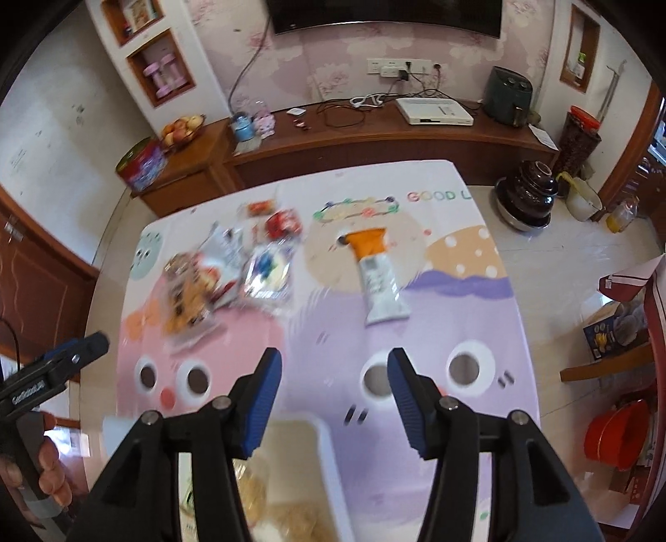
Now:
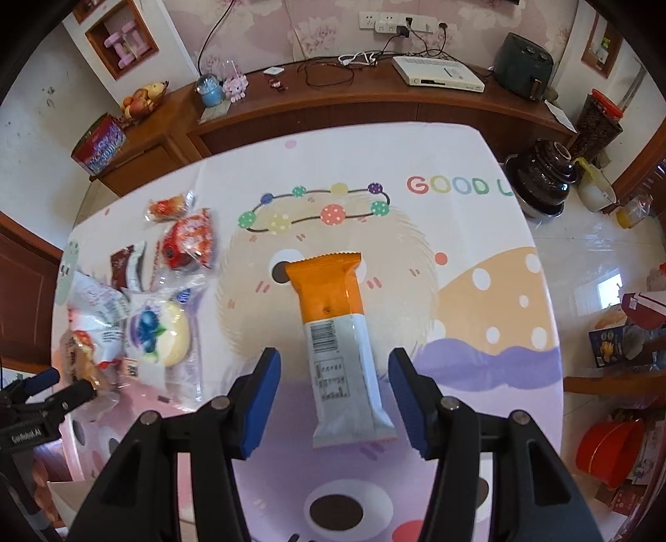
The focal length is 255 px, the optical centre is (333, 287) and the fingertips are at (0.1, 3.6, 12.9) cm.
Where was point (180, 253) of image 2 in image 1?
[281, 229]
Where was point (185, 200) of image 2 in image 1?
[274, 203]
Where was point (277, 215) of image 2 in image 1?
[336, 213]
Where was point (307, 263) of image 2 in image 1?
[358, 233]
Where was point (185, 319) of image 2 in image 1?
[286, 264]
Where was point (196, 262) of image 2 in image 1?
[291, 235]
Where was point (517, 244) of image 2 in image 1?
[472, 224]
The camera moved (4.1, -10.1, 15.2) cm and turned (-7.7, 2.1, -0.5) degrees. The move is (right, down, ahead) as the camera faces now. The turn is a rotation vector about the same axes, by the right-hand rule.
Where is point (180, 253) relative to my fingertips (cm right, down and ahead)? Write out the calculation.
Same point in image 1: (281, 229)
Lens distortion: too large to triangulate
Depth ≈ 17.6 cm
Right of the camera ≈ -12.3 cm
Down from the camera ≈ -2.7 cm
Offset = (right, down, depth) − fingertips = (-12.3, -2.7, 17.6) − (0.1, 3.6, 12.9) = (-12.4, -6.3, 4.7) cm
Between the fingers? no
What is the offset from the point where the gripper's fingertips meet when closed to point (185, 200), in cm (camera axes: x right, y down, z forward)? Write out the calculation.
Same point in image 1: (274, 203)
Lens distortion: too large to triangulate
Depth ≈ 21.5 cm
Right of the camera ≈ -15.0 cm
Down from the camera ≈ -8.7 cm
Offset = (right, down, depth) − fingertips = (-15.0, -8.7, 21.5) − (0.1, 3.6, 12.9) = (-15.1, -12.3, 8.6) cm
Between the fingers? no
